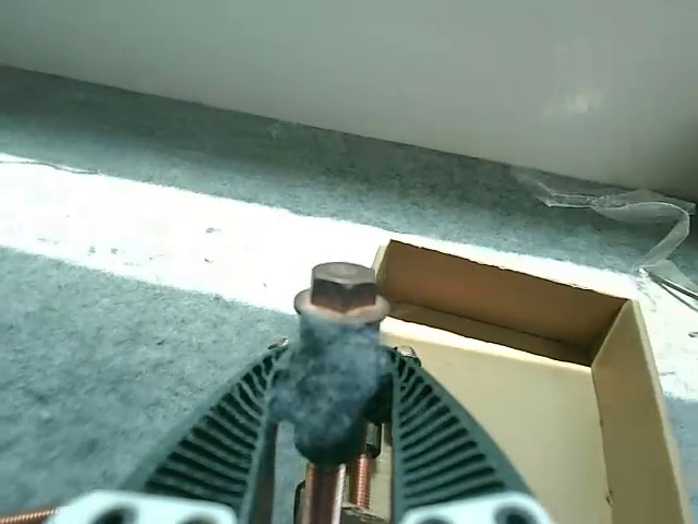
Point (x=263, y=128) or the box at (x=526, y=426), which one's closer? The box at (x=526, y=426) is closest.
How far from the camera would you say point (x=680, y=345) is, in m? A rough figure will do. I'd say 0.33 m.
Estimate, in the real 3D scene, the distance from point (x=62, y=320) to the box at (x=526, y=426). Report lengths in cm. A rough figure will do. Looks like 26 cm.
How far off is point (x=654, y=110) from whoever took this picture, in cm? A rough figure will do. Roughly 43 cm.
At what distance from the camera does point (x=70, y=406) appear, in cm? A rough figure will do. Roughly 24 cm from the viewpoint.
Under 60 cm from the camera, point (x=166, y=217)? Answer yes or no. yes
